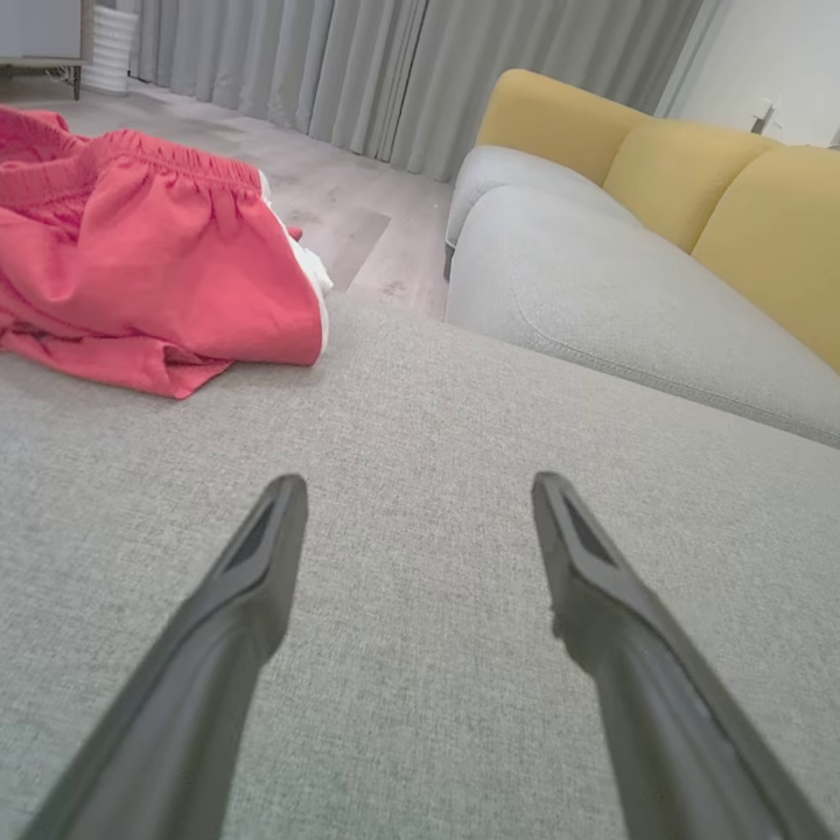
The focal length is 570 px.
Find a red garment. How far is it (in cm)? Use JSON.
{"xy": [107, 264], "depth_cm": 23.3}
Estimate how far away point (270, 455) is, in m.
0.240
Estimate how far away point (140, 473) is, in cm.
21.4
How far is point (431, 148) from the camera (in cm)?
341.6
